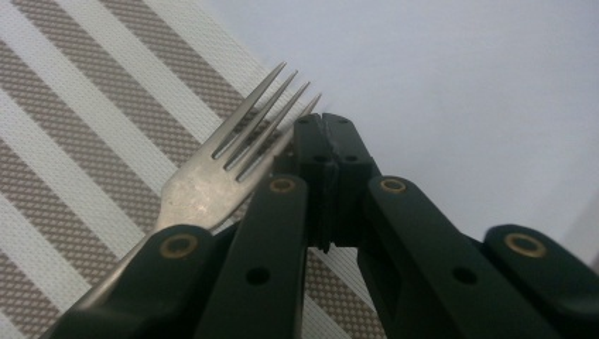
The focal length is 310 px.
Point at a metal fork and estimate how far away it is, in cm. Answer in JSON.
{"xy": [211, 185], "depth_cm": 10.6}
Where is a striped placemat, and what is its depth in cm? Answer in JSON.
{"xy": [127, 74], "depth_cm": 11.0}
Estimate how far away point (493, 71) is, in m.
0.125
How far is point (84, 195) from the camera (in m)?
0.102
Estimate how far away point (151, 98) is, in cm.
11.0
